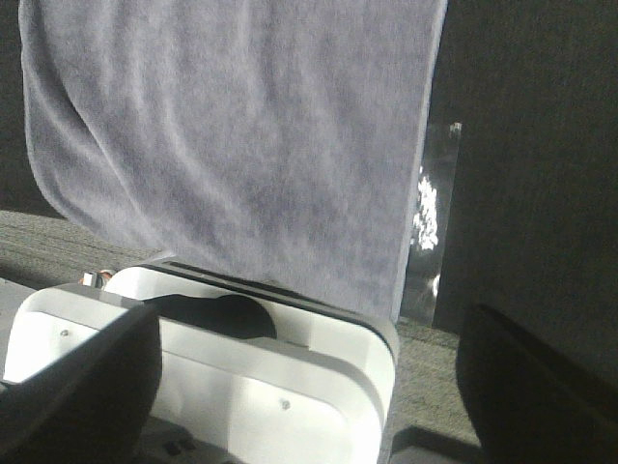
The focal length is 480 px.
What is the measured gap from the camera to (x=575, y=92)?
28.0 centimetres

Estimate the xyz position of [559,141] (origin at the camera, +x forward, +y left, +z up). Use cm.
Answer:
(28.4, -14.6, 4.3)

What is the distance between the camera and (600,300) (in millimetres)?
284

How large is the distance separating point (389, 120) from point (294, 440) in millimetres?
378

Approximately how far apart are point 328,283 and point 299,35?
166 millimetres

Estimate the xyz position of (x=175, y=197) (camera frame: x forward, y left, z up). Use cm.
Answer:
(34.9, 9.7, 1.2)

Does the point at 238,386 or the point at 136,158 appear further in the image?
the point at 238,386

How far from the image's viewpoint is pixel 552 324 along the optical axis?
29.1 centimetres

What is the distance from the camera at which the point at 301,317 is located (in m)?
0.75

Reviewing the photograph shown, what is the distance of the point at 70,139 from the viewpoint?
36.8 centimetres

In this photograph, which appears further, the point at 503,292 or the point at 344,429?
the point at 344,429

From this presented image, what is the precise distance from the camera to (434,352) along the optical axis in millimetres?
1068

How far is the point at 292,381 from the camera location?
20.73 inches

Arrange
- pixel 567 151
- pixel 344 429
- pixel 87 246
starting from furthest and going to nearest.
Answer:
pixel 87 246 > pixel 344 429 > pixel 567 151

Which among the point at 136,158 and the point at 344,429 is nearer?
the point at 136,158

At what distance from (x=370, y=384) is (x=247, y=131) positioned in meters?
0.33

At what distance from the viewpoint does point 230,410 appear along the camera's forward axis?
546 mm

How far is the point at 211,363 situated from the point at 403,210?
1.136 feet

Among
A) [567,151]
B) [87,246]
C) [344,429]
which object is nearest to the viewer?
[567,151]

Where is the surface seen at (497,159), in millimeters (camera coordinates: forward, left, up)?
(293, -114, 33)

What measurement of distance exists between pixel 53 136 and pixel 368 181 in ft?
0.80

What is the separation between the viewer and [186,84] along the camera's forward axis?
34.3 centimetres

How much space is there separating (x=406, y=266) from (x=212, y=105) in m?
0.17
